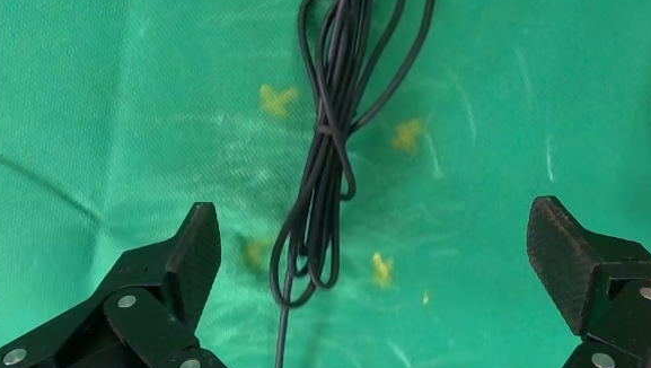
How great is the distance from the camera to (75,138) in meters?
0.171

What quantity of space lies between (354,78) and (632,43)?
134mm

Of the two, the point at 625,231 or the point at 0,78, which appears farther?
the point at 625,231

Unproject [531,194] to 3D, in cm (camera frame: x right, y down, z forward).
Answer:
(9.3, 0.5, 21.9)

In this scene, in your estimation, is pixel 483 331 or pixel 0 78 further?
pixel 483 331

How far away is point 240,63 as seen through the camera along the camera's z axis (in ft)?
0.589

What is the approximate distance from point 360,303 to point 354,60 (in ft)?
0.327

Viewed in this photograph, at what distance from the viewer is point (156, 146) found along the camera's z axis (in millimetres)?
178

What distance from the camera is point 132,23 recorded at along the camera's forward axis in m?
0.169

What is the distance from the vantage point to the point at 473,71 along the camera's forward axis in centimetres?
20.2

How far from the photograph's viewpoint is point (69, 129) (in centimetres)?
17.1

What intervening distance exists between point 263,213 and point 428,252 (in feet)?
0.241

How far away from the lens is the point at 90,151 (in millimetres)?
173

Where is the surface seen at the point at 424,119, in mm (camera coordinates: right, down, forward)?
(41, -27, 201)

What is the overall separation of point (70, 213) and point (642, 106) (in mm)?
249

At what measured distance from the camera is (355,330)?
0.689ft

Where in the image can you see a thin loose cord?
(341, 138)

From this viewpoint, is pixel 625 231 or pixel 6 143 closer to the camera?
pixel 6 143
